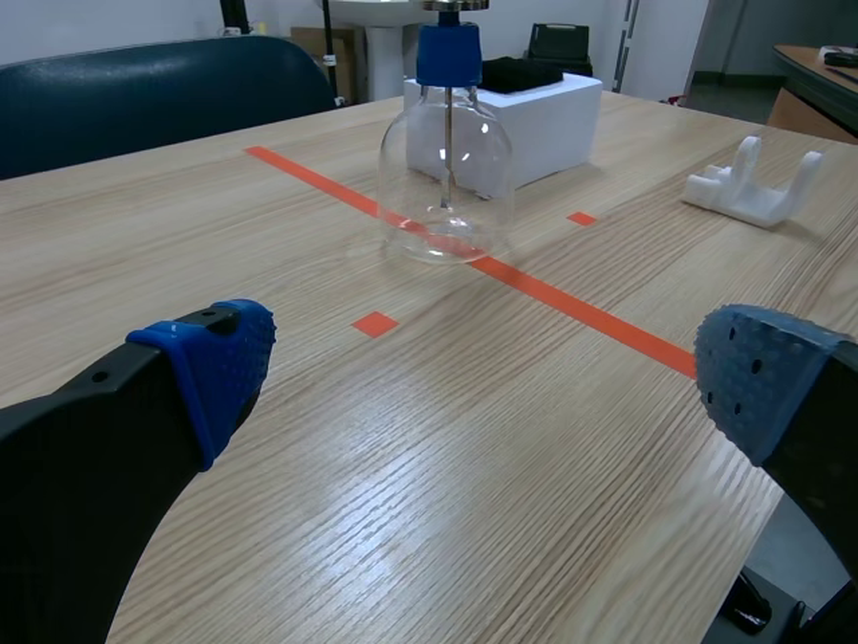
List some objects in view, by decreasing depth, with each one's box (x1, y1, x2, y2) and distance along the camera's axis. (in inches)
black case: [527, 23, 593, 76]; 96.1 in
cardboard box: [290, 27, 358, 105]; 96.1 in
dark green chair: [0, 36, 335, 180]; 21.4 in
white box: [404, 74, 602, 188]; 18.7 in
black cloth: [479, 56, 563, 94]; 17.9 in
white plastic holder: [681, 137, 823, 228]; 16.9 in
clear glass bottle: [378, 59, 513, 263]; 12.9 in

